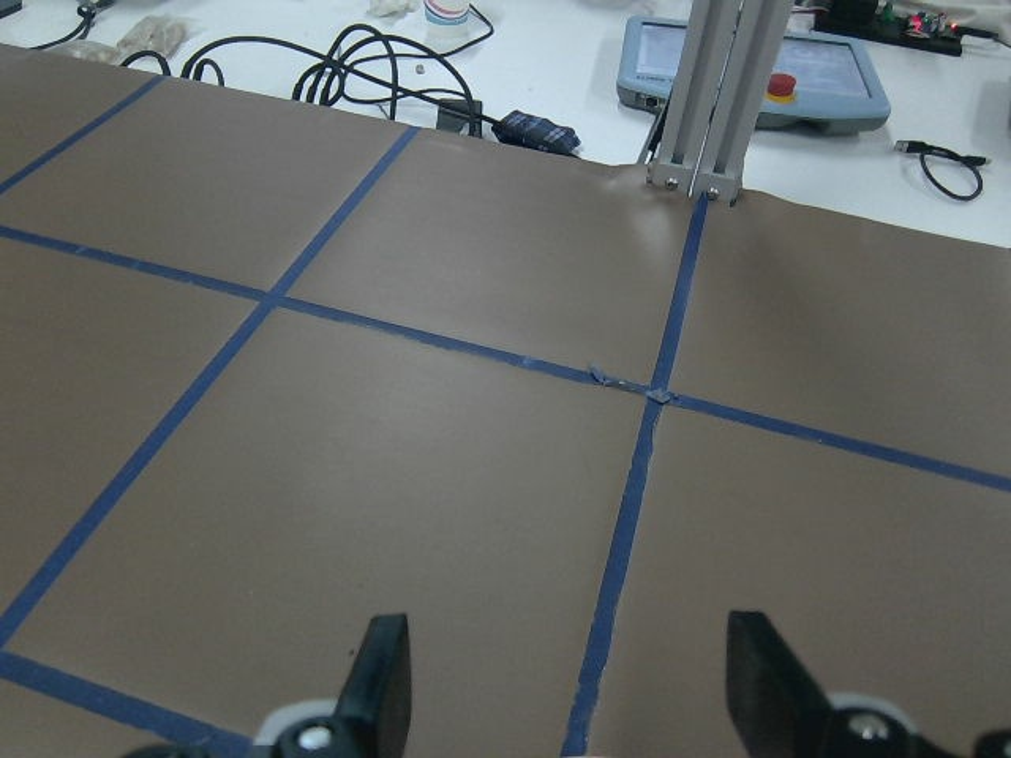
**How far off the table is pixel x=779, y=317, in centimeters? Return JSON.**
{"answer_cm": 0.0}

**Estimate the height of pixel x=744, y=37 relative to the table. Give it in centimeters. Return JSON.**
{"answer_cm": 12.5}

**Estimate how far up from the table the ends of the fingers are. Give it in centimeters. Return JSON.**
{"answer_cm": 15.5}

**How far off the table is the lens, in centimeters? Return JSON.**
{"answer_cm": 31.1}

